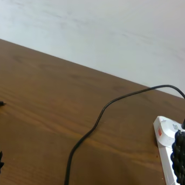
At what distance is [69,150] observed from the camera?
29.5 cm

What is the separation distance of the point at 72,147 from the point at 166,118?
207 mm

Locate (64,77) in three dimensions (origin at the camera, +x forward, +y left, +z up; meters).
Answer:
(0.506, 0.084, 0.044)

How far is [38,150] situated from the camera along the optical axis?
27.9cm

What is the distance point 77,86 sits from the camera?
0.483 m

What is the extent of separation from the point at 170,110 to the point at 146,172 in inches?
9.65

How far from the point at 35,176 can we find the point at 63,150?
6.2 cm

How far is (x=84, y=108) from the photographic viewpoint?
406 mm

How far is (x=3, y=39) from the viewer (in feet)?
2.076

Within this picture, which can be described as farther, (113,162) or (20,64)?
(20,64)

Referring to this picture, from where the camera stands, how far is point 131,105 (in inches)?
18.22

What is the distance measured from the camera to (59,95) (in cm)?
42.3

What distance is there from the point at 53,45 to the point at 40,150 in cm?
42.4

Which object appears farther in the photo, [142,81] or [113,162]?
[142,81]

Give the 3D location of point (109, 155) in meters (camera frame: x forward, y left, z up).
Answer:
(0.309, -0.030, -0.109)

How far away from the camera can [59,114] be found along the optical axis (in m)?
0.366

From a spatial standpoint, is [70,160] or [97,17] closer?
[70,160]
